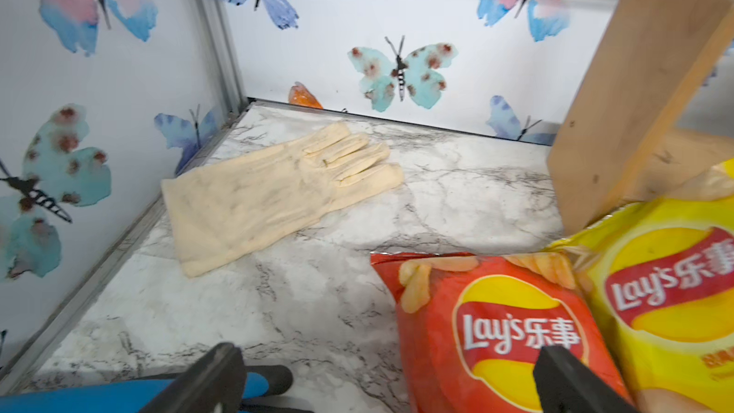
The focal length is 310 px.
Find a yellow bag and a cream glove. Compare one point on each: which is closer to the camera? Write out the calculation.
Yellow bag: pixel (707, 295), depth ≈ 18.6 cm
Cream glove: pixel (237, 204), depth ≈ 32.4 cm
Comparison: 18.6 < 32.4
Closer: yellow bag
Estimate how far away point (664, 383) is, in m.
0.18
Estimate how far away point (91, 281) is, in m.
0.32
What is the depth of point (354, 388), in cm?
22.2
